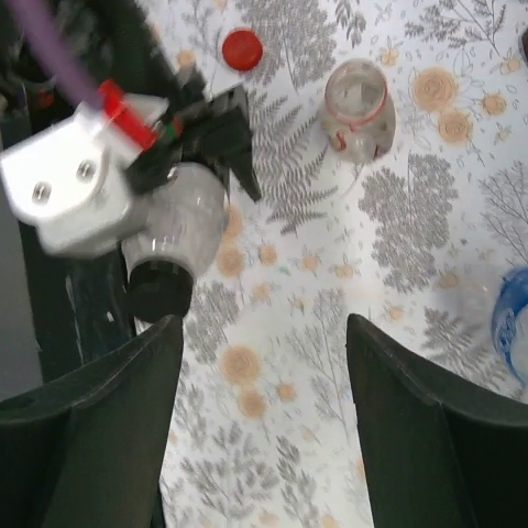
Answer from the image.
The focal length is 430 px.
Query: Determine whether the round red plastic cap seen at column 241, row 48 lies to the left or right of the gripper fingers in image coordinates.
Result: Left
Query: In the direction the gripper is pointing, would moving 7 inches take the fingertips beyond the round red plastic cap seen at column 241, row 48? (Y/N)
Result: N
